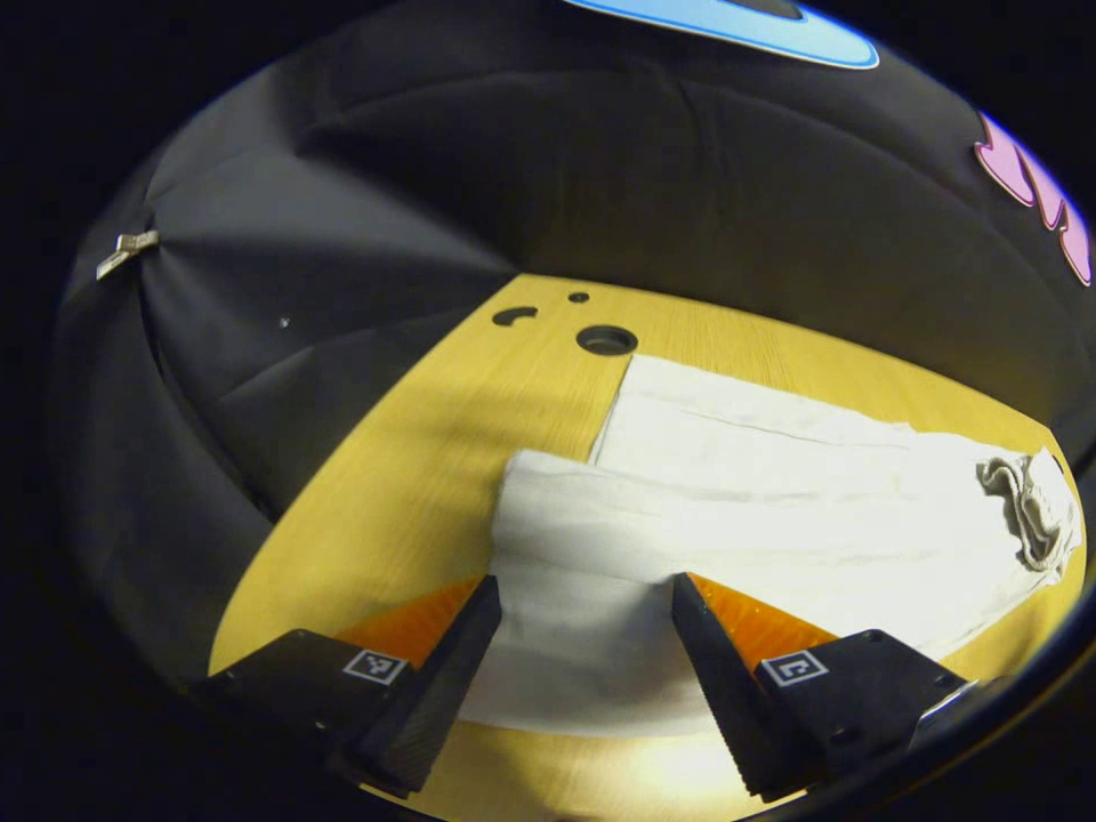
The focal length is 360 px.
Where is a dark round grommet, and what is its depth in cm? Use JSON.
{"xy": [606, 340], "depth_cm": 31.2}
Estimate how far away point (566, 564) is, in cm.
15.6
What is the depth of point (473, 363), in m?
0.275
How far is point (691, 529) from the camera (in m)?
0.170
